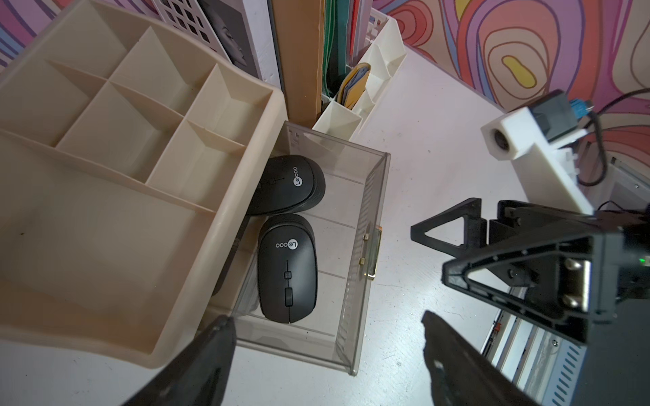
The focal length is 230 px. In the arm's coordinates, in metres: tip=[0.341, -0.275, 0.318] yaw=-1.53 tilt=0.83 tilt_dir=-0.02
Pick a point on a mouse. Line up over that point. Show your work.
Mouse: pixel (287, 265)
Going straight down, the gripper lands at: (317, 306)
Gap right in the picture ≈ -0.029 m
Gap up in the picture ≈ 0.035 m
Picture right, in the arm's axes = (cos(yaw), sin(yaw)) = (cos(-1.53), sin(-1.53)) = (0.041, -0.999)
Picture up, in the arm's axes = (-sin(yaw), cos(yaw)) = (0.999, 0.041)
Move = gap right × picture right + gap up × picture up = -0.029 × (0.041, -0.999) + 0.035 × (0.999, 0.041) = (0.034, 0.030) m
Target = tip + move = (0.341, -0.275) + (0.034, 0.030) = (0.375, -0.245) m
Distance to move = √(0.034² + 0.030²) = 0.045 m
Lined up already (within 0.02 m)? 0.045 ≥ 0.02, so no
